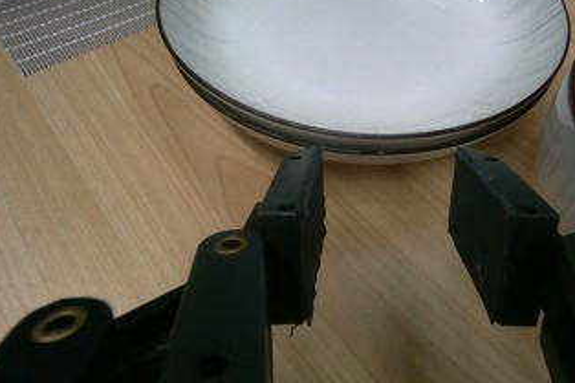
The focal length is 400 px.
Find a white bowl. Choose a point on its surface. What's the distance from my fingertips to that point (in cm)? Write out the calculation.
Where the fingertips would meet: at (380, 185), depth ≈ 11.2 cm
White bowl: at (378, 48), depth ≈ 20.5 cm
Ahead = object depth - fingertip depth = 20.5 - 11.2 = 9.3 cm
Right of the fingertips ≈ 0.6 cm
Down from the fingertips ≈ -6.5 cm
Total distance = √(ahead² + right² + down²) = √(9.3² + 0.6² + (-6.5)²) = 11.4 cm
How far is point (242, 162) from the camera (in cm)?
16.8
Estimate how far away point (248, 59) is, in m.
0.184
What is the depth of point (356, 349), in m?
0.126
